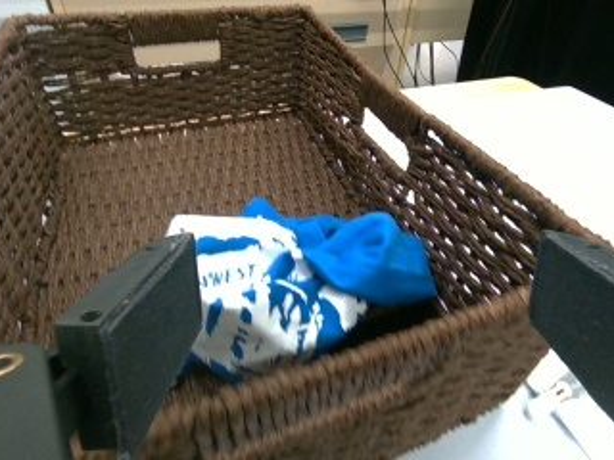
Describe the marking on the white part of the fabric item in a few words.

Blue printed design with lettering

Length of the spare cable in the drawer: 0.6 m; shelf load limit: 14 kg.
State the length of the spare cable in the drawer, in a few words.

0.6 m

So how much further back is point (480, 62) than point (242, 142), then?

My estimate is 93.2 centimeters.

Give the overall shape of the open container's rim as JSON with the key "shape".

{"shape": "rectangular"}

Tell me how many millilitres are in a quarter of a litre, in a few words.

250 millilitres

How far is it from the brown wicker basket at pixel (2, 209) over to point (584, 43)?

Roughly 131.8 centimeters.

Camera-to-brown wicker basket at pixel (2, 209) range?

It's about 25.1 centimeters away.

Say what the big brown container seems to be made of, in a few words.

Woven wicker or a similar fibre

Who's farther from the camera here, point (31, 45) or point (267, 434)?

Point (31, 45), by depth.

